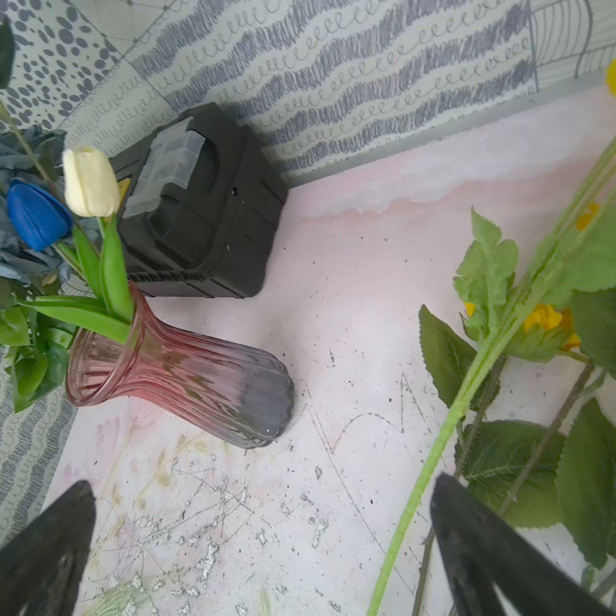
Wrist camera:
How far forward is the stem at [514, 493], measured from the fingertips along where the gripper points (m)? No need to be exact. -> 0.09 meters.
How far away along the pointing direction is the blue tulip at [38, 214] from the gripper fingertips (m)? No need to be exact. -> 0.17 meters.
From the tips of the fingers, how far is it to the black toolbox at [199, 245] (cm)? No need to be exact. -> 35 centimeters.
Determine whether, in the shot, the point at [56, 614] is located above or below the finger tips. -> Below.
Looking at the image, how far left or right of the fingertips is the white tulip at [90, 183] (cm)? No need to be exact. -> Left: 11 centimeters.
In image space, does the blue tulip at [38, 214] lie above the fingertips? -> Yes.
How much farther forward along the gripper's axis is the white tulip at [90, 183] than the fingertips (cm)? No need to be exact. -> 18 centimeters.
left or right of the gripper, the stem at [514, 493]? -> Right.
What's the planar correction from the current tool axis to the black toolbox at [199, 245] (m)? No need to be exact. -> Left: 0.07 meters; down: 0.04 meters.
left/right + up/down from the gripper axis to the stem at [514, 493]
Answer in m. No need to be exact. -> Right: 0.17 meters; down: 0.12 meters.
